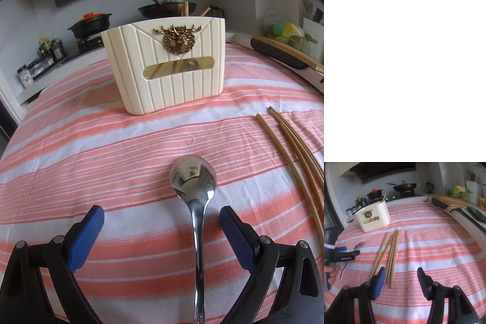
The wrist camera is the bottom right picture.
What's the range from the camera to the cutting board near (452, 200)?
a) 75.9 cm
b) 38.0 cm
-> b) 38.0 cm
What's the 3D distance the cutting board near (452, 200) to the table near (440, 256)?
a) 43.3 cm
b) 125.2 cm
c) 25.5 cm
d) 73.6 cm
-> a) 43.3 cm
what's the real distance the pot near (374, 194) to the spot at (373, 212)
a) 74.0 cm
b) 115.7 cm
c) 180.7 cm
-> a) 74.0 cm
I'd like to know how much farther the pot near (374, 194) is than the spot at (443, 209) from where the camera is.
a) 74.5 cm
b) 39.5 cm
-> b) 39.5 cm
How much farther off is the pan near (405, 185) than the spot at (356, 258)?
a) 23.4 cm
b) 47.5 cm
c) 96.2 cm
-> b) 47.5 cm
